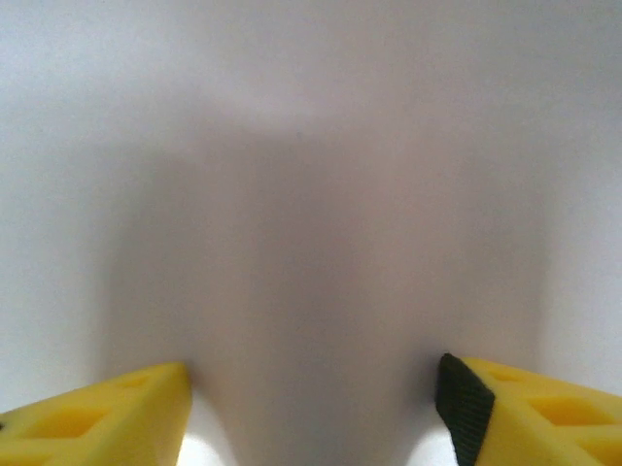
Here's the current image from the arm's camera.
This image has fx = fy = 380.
Along the viewing direction, how far away is the point at (570, 289), in inches?

3.5in

Tell me the distance between the camera and the point at (311, 47). [inches]

3.1in

Estimate depth: the point at (17, 333). [inches]

3.6in

What's the depth to the point at (241, 283), in inches?

3.5in

I want to know how far the point at (605, 294) is from the point at (311, 47). [inches]

3.5in

distance camera the point at (605, 294)
[inches]

3.5in

